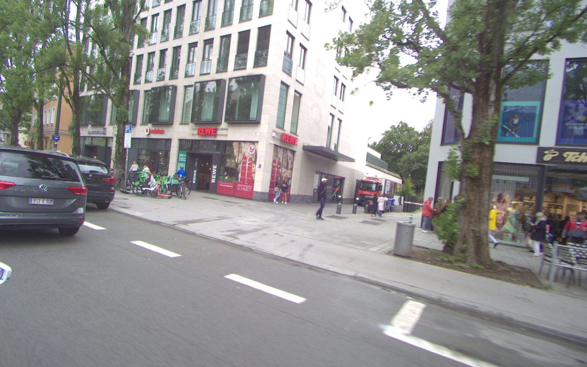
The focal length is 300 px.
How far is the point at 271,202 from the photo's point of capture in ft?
69.7

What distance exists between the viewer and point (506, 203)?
1420cm

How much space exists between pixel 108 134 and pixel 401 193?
3329cm

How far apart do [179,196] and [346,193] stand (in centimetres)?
2065

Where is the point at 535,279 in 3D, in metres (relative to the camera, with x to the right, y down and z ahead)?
(5.80, 2.04, 7.26)

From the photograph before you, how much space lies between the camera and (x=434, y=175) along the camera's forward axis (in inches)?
617

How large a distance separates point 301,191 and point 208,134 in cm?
848

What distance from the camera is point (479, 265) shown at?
7488 mm

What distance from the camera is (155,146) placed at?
2719 cm

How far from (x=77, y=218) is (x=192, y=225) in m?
3.80

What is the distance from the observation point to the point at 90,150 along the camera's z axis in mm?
33570

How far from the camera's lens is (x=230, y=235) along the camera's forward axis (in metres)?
8.14

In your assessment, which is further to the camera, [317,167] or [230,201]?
[317,167]

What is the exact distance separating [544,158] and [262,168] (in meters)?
14.8

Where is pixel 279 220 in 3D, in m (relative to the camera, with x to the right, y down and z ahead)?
(-0.62, 1.13, 12.53)

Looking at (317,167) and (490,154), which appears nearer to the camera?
(490,154)

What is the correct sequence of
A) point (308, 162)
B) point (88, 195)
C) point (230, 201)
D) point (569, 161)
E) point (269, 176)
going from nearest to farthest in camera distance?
1. point (88, 195)
2. point (569, 161)
3. point (230, 201)
4. point (269, 176)
5. point (308, 162)

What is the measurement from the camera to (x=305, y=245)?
7.91 m

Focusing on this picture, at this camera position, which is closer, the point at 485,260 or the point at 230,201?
the point at 485,260

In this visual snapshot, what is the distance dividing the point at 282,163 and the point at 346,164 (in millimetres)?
12465

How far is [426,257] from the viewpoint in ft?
26.5

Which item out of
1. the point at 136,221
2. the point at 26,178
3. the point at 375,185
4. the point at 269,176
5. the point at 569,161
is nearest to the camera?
the point at 26,178

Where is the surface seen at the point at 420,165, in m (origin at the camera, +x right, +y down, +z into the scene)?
(24.81, -4.98, 59.72)
